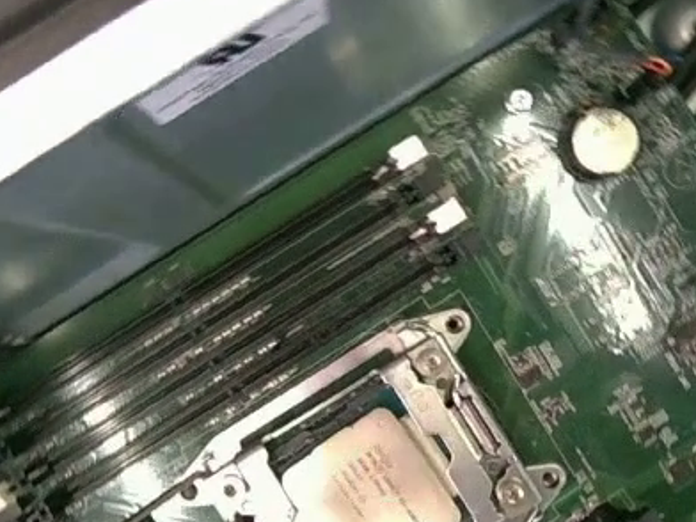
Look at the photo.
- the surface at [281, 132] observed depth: 0.163 m.
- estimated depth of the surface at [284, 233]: 0.210 m.
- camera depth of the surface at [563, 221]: 0.216 m.
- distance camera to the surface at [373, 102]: 0.193 m.
